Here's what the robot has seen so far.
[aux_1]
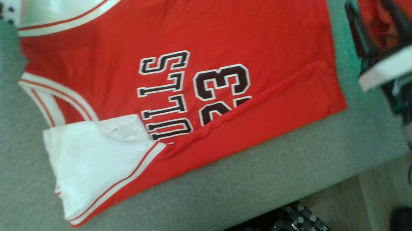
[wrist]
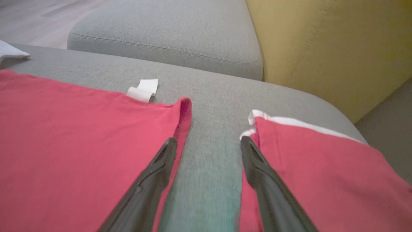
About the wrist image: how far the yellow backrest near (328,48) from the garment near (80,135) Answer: 438 millimeters
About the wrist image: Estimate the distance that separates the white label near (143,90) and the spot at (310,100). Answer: 285 millimeters
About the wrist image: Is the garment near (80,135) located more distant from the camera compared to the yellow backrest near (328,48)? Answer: No
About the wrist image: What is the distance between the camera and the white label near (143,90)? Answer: 200 millimeters
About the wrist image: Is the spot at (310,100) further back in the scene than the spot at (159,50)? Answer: No
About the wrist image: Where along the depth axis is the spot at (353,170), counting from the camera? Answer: 123 millimeters
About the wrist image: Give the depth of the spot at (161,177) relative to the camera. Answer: 80 millimeters
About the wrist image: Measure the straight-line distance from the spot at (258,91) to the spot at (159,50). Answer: 271 millimeters
